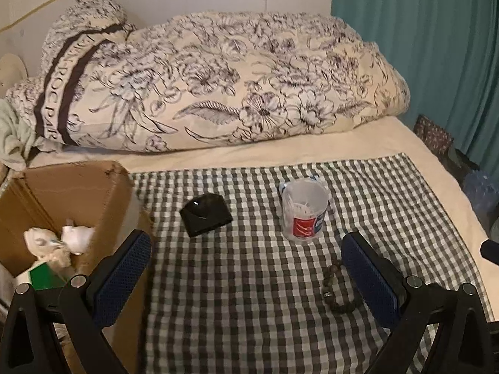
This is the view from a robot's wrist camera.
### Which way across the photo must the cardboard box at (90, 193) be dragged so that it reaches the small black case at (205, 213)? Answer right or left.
right

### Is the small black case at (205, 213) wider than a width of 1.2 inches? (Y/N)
Y

